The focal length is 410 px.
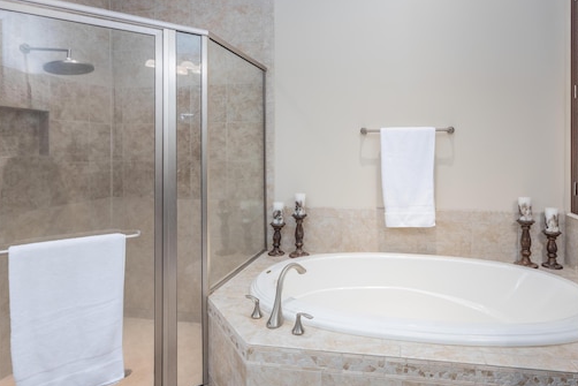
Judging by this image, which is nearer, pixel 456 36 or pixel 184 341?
pixel 184 341

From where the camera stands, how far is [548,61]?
2429 millimetres

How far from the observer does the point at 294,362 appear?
1408mm

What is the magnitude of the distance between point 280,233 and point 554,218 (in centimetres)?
161

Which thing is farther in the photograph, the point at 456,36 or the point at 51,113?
the point at 456,36

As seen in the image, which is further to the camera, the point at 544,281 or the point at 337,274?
the point at 337,274

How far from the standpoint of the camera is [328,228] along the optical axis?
8.87ft

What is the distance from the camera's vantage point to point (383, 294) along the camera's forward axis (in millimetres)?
2403

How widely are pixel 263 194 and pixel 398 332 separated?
1.49m

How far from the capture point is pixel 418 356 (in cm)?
134

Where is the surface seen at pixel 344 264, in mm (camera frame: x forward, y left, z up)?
(2474, -340, -438)

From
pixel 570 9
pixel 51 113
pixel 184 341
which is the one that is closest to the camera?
pixel 51 113

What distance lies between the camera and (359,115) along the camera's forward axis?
104 inches

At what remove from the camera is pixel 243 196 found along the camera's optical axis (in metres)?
2.44

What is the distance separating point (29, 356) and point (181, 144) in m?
1.04

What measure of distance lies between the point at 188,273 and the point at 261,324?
499mm

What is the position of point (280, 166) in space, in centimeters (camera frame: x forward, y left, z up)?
(275, 6, 18)

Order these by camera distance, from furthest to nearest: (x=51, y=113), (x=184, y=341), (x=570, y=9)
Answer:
1. (x=570, y=9)
2. (x=184, y=341)
3. (x=51, y=113)

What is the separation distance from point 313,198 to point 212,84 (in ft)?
3.41

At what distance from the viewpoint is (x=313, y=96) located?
2.70m

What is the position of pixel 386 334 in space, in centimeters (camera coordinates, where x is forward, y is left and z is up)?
(146, -35, -51)

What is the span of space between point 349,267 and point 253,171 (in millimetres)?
847

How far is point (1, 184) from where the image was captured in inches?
57.7
